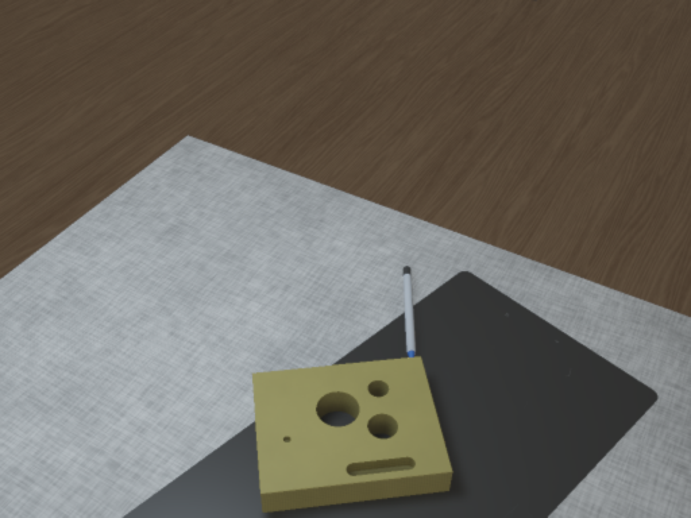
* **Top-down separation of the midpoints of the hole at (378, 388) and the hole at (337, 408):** 4 cm
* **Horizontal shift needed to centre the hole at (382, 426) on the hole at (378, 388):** 4 cm
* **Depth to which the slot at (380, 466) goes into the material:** 1 cm
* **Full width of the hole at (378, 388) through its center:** 2 cm
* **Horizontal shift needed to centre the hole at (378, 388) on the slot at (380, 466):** 8 cm
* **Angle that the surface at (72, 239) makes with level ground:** 0°
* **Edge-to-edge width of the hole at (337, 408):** 4 cm
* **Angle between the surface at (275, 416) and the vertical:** 90°
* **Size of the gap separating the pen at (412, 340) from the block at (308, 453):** 1 cm
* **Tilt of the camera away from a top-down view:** 48°
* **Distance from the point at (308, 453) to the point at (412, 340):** 17 cm
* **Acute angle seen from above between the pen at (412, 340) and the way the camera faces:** 0°
